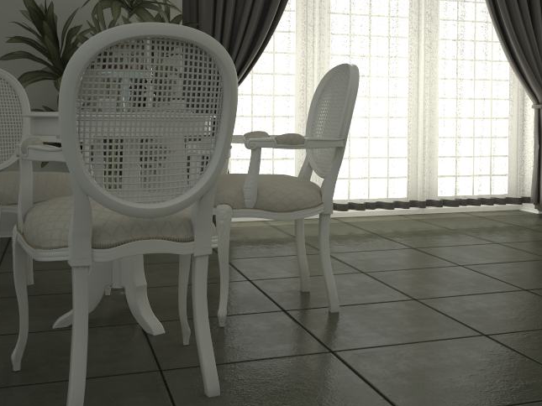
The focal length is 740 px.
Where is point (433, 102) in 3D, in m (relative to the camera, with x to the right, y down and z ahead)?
(1.32, -0.82, 5.93)

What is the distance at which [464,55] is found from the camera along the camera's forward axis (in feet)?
19.3

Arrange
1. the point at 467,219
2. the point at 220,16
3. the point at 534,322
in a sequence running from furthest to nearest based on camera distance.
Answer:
the point at 467,219, the point at 220,16, the point at 534,322

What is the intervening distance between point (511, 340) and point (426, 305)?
56 centimetres

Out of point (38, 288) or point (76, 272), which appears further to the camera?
point (38, 288)

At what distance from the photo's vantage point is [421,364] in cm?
248

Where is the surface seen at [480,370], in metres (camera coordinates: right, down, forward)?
(0.68, 0.54, 2.41)

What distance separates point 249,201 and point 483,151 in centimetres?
370

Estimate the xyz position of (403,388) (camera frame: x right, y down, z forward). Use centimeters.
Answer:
(40, 56, 226)

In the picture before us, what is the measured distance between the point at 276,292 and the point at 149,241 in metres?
1.47

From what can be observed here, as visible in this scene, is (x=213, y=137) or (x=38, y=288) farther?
(x=38, y=288)

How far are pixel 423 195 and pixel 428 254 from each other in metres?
1.53

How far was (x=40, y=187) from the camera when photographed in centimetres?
316

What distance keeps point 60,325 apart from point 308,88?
3.17 meters

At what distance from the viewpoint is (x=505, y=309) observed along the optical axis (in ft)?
10.3

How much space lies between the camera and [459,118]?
19.4 feet

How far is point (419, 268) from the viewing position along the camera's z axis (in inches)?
158

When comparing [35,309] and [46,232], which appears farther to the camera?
[35,309]

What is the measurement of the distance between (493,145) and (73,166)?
4.70 m

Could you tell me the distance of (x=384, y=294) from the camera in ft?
11.4

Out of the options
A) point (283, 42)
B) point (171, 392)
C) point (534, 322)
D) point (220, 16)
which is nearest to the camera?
point (171, 392)

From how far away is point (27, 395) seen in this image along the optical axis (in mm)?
2279

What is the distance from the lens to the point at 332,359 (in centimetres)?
255
